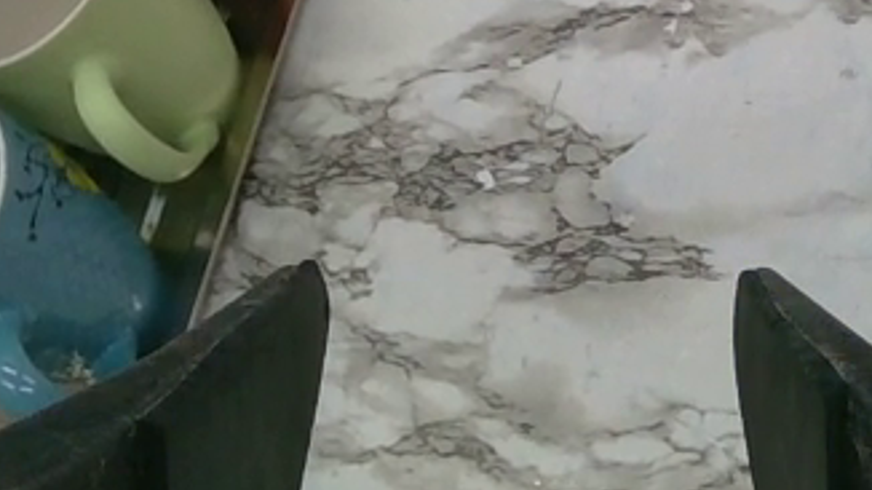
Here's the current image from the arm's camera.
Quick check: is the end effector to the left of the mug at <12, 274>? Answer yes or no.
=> no
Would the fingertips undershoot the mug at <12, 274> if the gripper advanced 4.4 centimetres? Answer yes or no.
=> yes
